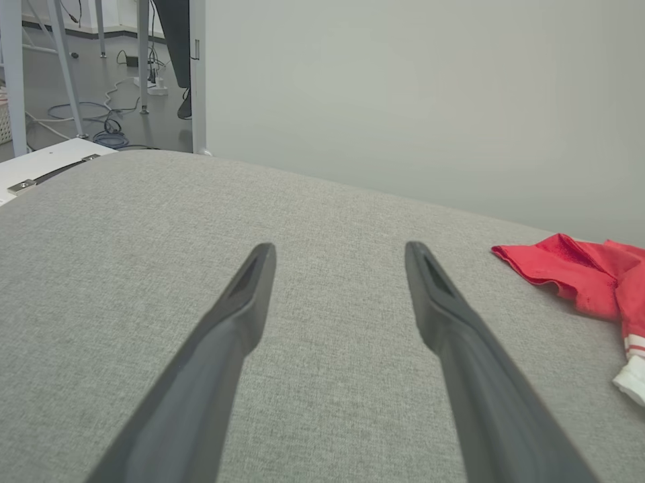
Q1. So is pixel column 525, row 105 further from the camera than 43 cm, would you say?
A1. Yes

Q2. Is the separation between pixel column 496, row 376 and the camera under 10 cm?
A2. Yes

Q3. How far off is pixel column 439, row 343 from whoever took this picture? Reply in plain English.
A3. The depth is 8 cm.

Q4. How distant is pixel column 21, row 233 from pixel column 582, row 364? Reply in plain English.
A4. That's roughly 47 cm.

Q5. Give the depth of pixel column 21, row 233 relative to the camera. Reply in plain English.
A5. 27 cm.

